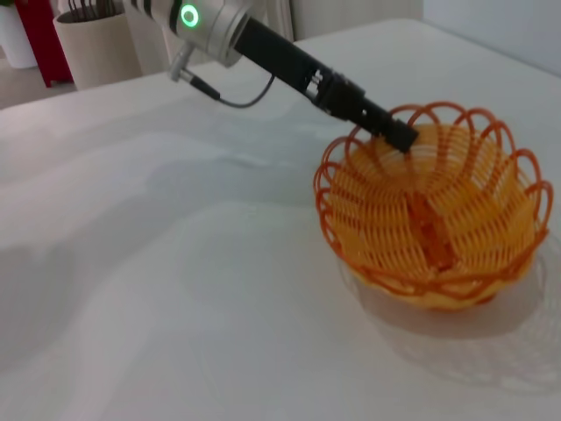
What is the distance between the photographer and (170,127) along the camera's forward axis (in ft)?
1.866

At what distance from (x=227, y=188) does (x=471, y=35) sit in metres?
0.418

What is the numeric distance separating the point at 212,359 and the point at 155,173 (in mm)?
239

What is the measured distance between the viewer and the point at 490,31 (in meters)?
0.641

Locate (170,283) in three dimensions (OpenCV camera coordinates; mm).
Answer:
(-76, 48, 352)

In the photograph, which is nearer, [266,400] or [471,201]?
[266,400]

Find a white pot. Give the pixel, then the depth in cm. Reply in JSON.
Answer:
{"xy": [92, 44], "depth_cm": 200.2}

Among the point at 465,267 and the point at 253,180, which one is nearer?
the point at 465,267

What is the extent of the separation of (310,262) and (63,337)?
0.159m

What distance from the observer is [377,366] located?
0.901ft

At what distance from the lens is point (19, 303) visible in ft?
1.165

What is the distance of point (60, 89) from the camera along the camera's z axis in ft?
8.792

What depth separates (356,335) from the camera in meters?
0.294

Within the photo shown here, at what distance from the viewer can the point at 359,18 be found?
1.463m

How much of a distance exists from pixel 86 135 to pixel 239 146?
0.613 feet

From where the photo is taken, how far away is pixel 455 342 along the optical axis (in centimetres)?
28.1

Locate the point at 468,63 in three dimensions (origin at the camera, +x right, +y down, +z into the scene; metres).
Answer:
(0.209, -0.169, 0.612)

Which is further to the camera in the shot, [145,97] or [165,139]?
[145,97]
